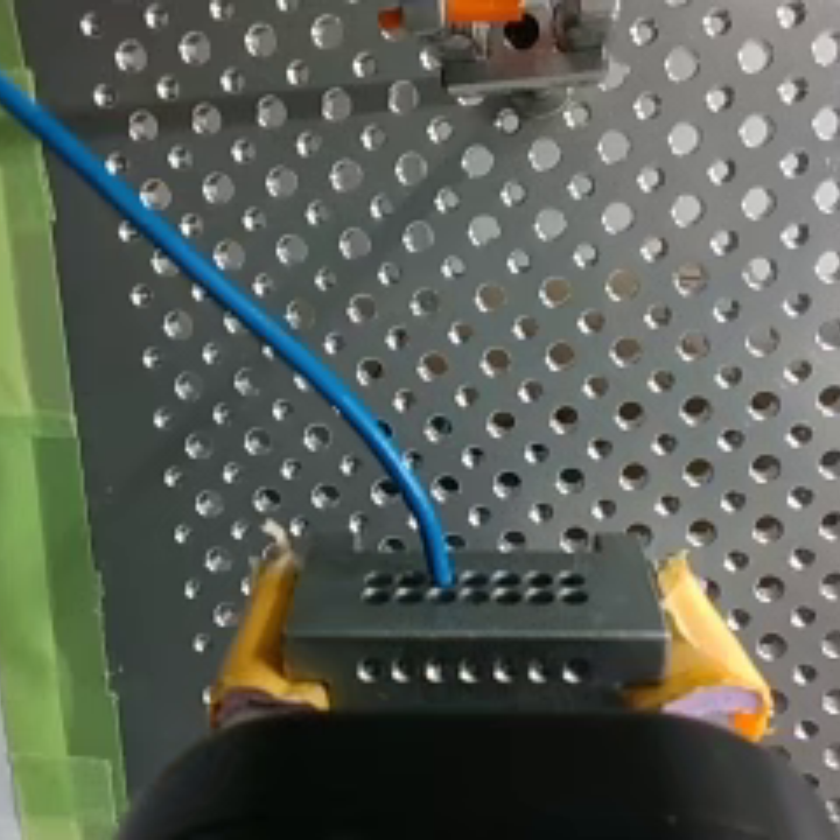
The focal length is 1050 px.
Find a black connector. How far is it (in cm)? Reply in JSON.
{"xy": [477, 607], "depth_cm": 11.5}
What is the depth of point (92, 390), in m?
0.345
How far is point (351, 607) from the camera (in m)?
0.115
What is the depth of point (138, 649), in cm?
36.9
